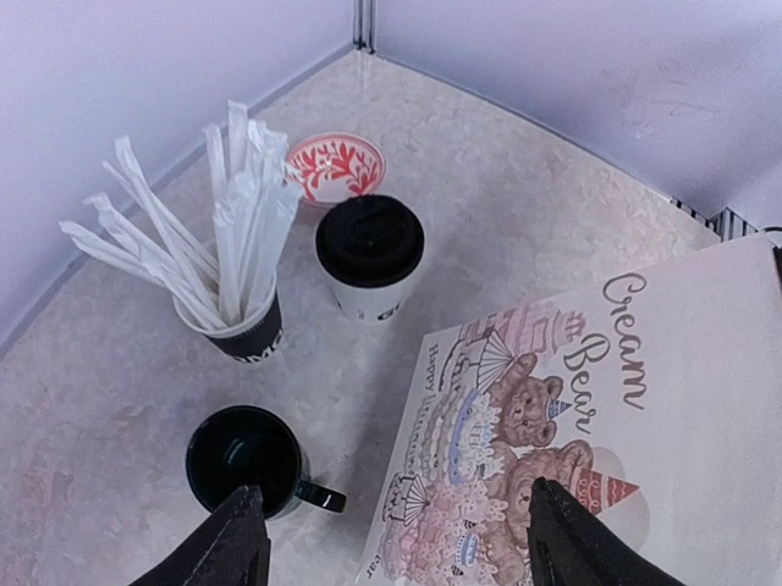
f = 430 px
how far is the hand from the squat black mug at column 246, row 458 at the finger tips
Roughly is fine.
30 cm
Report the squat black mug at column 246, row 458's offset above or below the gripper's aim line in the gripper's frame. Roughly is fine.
20 cm down
